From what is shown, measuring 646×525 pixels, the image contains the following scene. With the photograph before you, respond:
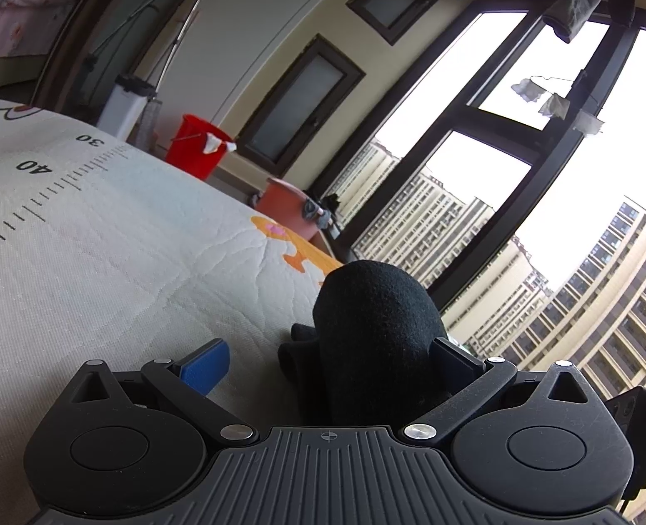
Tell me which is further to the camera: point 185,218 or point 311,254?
point 311,254

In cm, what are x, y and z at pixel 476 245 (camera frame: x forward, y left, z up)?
(101.8, -54.6, 6.2)

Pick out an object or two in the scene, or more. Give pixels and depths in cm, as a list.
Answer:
- printed mat (118, 241): 18.2 cm
- black garment (376, 325): 14.1 cm

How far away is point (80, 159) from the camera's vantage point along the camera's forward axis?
205 millimetres

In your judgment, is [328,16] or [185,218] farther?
[328,16]

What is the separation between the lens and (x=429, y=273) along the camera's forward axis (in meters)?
1.211

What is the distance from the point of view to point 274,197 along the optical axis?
155.8 cm

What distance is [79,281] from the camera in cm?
13.5

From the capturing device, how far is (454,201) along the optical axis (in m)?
1.265

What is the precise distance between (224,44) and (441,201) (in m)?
1.534

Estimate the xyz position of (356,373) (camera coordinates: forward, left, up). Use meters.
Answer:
(0.132, -0.015, -0.049)

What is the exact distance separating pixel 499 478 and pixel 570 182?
1229 millimetres

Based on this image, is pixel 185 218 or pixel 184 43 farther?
pixel 184 43

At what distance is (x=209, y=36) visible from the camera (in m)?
1.413

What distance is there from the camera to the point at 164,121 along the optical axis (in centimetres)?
161.3

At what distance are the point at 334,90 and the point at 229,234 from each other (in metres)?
1.937

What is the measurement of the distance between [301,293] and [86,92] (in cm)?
186.6

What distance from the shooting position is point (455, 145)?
140.6 cm
